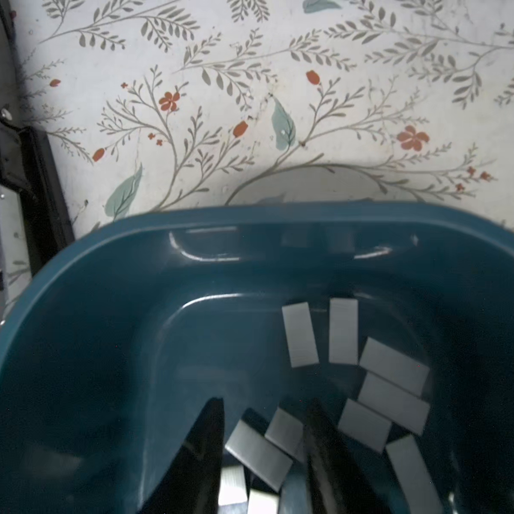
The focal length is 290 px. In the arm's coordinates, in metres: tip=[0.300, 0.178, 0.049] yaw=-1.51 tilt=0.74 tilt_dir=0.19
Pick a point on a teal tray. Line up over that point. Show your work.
Teal tray: at (269, 213)
Where the gripper would land: (270, 393)
Offset right in the picture ≈ 0.005 m
Offset up in the picture ≈ 0.055 m
Picture right, in the arm's axes = (cos(yaw), sin(yaw)) = (cos(-1.51), sin(-1.51)) = (0.061, -0.998)
Picture up, in the arm's axes = (-sin(yaw), cos(yaw)) = (0.998, 0.061)
Move = offset right × picture right + offset up × picture up = 0.005 × (0.061, -0.998) + 0.055 × (0.998, 0.061) = (0.055, -0.002) m
Goal = tip + move = (0.300, 0.178) + (0.055, -0.002) = (0.355, 0.176) m
Length of the move = √(0.055² + (-0.002)²) = 0.055 m
Lined up before moving (within 0.02 m)? 0.055 ≥ 0.02, so no
